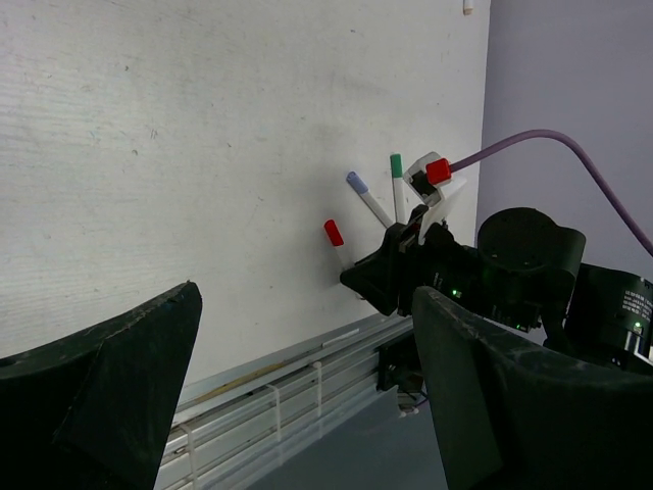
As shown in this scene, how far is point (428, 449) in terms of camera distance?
74.3 cm

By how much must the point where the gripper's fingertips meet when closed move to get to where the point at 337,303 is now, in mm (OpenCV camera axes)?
(27, 49, 329)

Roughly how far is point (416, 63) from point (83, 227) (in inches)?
18.69

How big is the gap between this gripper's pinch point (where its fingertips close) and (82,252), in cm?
18.9

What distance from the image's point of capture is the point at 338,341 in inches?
19.42

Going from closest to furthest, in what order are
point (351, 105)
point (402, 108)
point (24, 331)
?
point (24, 331), point (351, 105), point (402, 108)

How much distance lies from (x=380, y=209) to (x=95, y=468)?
0.460 m

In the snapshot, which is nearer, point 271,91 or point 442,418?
point 442,418

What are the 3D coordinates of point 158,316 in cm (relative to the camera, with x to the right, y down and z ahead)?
(-4.6, 1.9, 11.4)

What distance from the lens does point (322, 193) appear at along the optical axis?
43.6 centimetres

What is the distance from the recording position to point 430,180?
1.162 ft

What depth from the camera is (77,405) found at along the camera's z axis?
0.077 metres

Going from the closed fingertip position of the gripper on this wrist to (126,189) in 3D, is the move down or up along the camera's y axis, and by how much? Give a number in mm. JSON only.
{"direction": "up", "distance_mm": 58}

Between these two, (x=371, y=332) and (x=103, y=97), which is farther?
(x=371, y=332)

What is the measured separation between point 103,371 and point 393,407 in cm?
59.6

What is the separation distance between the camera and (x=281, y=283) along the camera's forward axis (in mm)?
404

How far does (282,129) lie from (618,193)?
2.029 feet

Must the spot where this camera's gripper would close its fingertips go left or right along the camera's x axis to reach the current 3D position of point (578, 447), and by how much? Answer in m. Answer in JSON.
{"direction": "right", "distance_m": 0.043}

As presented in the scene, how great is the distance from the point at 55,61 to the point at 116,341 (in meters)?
0.229

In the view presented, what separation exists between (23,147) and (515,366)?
27.5 cm

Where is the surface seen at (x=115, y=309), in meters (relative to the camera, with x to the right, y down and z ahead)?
(-0.145, 0.043, 0.283)

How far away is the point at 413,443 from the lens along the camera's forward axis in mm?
692

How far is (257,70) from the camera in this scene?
1.150 feet

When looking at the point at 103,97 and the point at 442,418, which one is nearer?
the point at 442,418

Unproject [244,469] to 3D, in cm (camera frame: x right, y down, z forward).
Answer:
(-7.5, 22.0, 39.8)

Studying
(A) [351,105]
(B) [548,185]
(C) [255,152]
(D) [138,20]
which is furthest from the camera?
(B) [548,185]

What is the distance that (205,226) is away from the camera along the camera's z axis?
1.086ft
